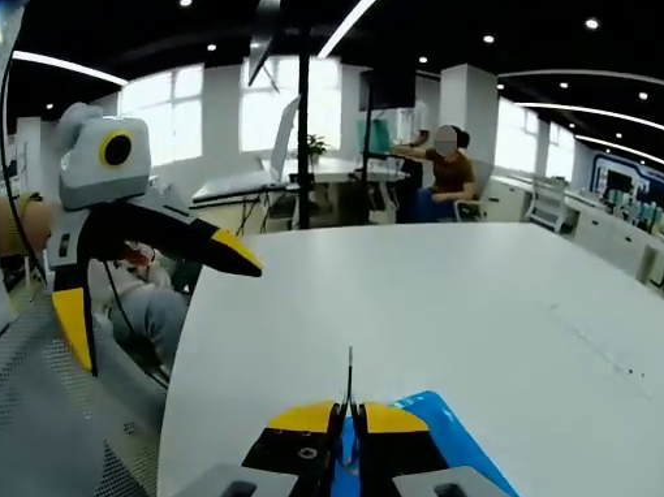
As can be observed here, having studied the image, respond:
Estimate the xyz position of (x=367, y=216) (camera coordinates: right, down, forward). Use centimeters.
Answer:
(32.1, -29.0, 246.2)

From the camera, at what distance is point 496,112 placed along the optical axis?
10.647 ft

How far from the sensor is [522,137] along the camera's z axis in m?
4.283

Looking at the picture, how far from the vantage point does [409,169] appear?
2.274 metres

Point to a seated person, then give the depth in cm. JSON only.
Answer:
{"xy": [448, 168], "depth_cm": 193.0}

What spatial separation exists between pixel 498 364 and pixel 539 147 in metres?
6.489

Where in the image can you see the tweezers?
[350,372]

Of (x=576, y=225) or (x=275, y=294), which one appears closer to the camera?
(x=275, y=294)

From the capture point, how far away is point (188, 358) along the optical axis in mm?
276

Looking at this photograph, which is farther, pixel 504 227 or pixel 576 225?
pixel 576 225

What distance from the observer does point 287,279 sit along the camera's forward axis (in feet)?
1.524

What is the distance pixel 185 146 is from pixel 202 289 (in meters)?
4.301

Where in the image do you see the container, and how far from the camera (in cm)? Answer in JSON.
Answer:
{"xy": [458, 443], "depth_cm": 14.3}

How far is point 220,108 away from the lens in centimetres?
369.9

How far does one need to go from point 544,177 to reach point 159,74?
5.449 m

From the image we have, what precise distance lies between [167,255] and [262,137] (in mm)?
4321

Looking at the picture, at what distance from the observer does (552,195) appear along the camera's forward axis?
204.2 cm

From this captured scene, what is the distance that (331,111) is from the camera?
4106mm

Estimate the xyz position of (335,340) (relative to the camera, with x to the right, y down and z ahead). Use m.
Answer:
(0.003, 0.111, 0.321)

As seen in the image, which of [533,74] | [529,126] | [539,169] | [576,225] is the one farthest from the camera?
[539,169]
